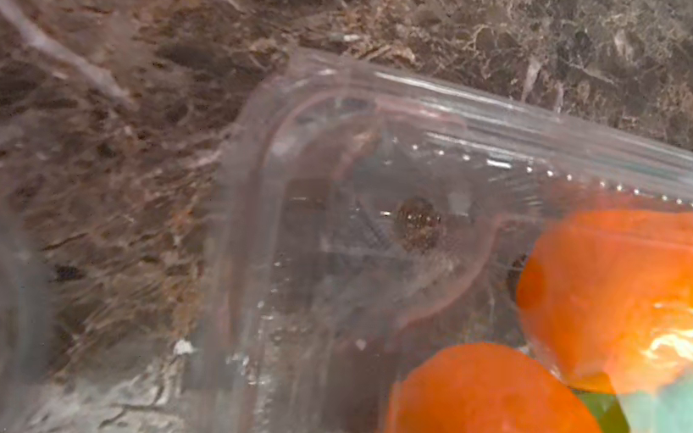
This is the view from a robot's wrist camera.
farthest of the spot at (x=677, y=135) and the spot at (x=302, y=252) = the spot at (x=677, y=135)
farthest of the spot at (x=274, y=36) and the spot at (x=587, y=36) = the spot at (x=587, y=36)
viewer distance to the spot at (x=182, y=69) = 5.4 inches
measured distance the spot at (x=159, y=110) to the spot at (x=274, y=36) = 1.3 inches
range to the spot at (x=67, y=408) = 5.1 inches
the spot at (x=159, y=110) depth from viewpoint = 5.3 inches
